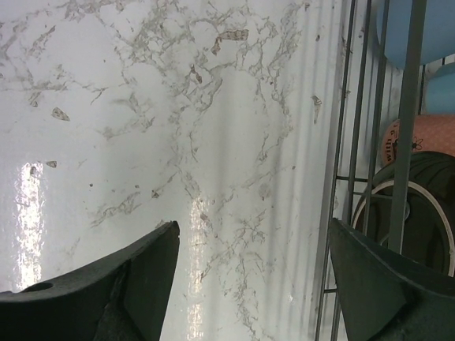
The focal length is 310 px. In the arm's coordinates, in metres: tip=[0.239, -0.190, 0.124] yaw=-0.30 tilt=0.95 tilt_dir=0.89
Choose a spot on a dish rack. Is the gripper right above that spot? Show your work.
Dish rack: pixel (368, 98)
Spot straight below the gripper: (191, 211)
Error right in the picture ~ 0.189 m
Error up in the picture ~ 0.111 m
Picture right, in the arm's axes = (cos(yaw), sin(yaw)) = (cos(-0.30), sin(-0.30)) = (0.955, -0.296)
Picture up, in the arm's axes = (-sin(yaw), cos(yaw)) = (0.296, 0.955)
Move = error right * picture right + error up * picture up = 0.189 * (0.955, -0.296) + 0.111 * (0.296, 0.955) = (0.213, 0.050) m
Goal = tip + move = (0.239, -0.190) + (0.213, 0.050) = (0.452, -0.140) m
Distance to move = sqrt(0.213**2 + 0.050**2) = 0.219 m
Lined up (within 0.02 m)? 0.219 >= 0.02, so no
